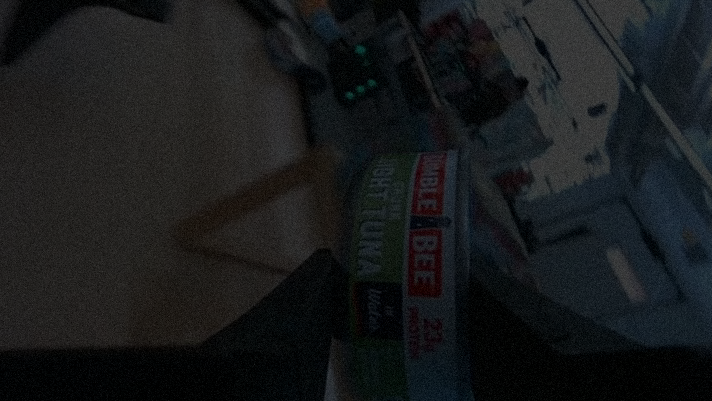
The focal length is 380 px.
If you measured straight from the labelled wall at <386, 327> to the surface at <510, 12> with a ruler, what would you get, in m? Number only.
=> 4.498
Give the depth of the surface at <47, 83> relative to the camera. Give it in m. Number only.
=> 0.291
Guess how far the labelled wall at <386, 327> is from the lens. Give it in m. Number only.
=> 0.088
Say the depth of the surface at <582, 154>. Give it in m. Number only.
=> 3.717
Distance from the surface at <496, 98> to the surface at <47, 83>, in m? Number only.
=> 3.738
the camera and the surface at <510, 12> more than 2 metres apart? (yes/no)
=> Yes
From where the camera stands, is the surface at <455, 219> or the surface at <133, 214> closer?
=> surface at <455, 219>
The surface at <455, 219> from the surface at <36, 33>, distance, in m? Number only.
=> 0.296
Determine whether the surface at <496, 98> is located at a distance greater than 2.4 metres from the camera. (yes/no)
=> Yes
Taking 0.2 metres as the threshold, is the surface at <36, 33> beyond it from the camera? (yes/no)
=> Yes
